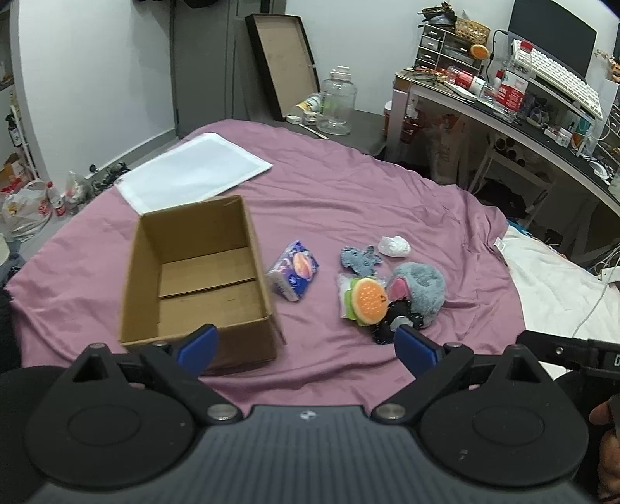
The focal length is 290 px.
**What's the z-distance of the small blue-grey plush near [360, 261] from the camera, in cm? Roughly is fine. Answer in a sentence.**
From the viewpoint of this photo, the small blue-grey plush near [360, 261] is 42 cm away.

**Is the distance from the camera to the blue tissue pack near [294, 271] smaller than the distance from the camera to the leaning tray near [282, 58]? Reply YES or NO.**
YES.

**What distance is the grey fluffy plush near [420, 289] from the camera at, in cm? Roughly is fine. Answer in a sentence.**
In this image, the depth of the grey fluffy plush near [420, 289] is roughly 35 cm.

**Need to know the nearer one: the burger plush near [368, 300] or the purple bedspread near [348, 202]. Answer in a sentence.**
Of the purple bedspread near [348, 202] and the burger plush near [368, 300], the one nearer the lens is the burger plush.

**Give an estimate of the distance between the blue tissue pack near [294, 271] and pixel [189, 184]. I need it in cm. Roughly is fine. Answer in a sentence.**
Pixel [189, 184] lies at a distance from the blue tissue pack near [294, 271] of about 33 cm.

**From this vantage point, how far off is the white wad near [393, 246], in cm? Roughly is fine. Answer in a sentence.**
The range from the camera to the white wad near [393, 246] is 44 cm.

